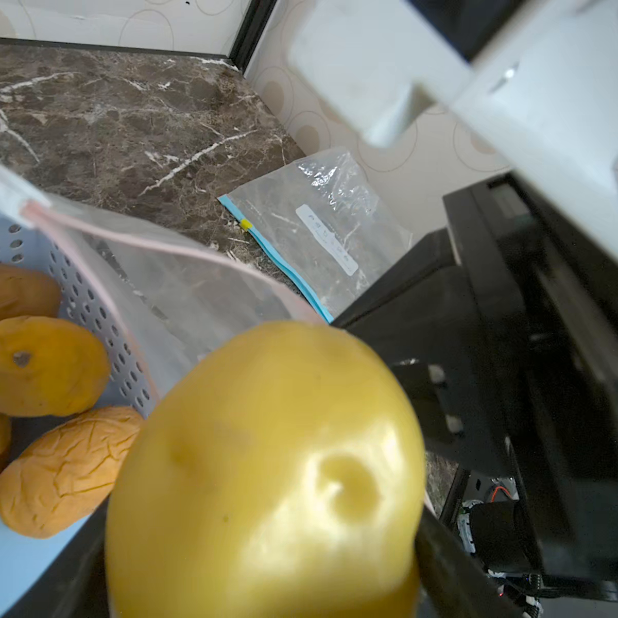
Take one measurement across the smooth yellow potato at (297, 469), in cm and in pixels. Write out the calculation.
Real size: about 6.1 cm
Opposite edges: (121, 469), (425, 469)
Apparent size = 425 - 121 = 304 px
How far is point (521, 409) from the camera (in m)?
0.092
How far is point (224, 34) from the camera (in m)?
0.642
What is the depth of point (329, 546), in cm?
6.1
